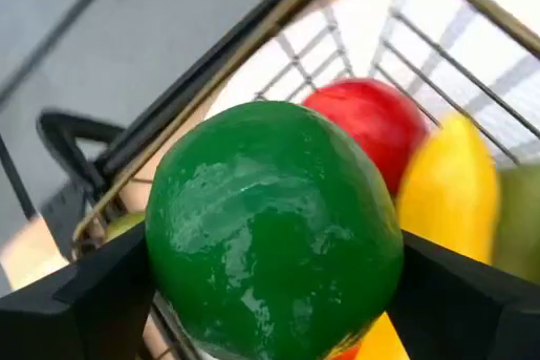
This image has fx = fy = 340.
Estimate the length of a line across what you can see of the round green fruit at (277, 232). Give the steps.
True size ~ 6.0 cm
Opposite edges: (159, 292), (383, 180)
Size in the image = sqrt((383 - 159)**2 + (292 - 180)**2) = 250 px
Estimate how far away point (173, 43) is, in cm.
129.0
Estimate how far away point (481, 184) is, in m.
0.124
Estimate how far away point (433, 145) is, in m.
0.133
